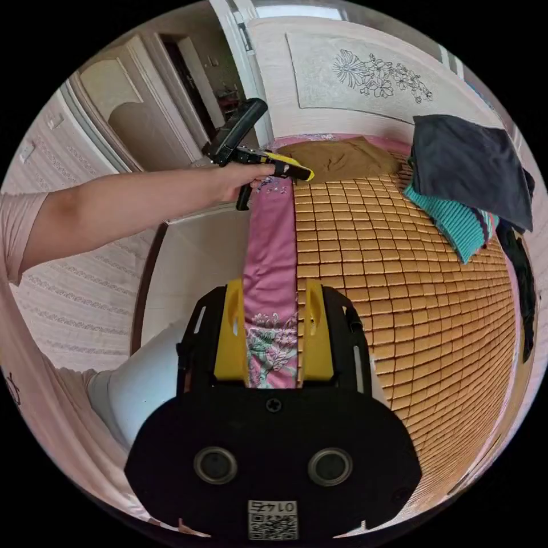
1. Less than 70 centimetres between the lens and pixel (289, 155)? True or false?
true
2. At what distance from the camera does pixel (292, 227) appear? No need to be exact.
38 centimetres
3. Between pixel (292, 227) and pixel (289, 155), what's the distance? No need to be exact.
27 centimetres
